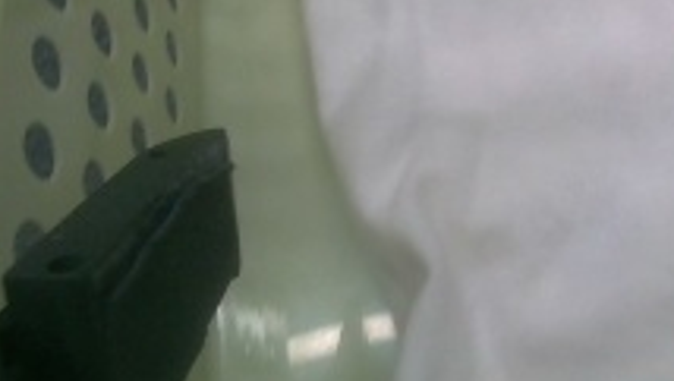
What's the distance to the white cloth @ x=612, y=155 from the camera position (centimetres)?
14.9 cm
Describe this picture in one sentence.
A dark gripper finger is beside a pale wall with rows of round holes, with a piece of white fabric on the right and bright reflections on the shiny surface below.
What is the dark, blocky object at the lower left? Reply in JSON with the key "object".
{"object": "gripper finger"}
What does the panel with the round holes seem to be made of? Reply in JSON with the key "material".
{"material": "plastic"}
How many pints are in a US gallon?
Eight pints
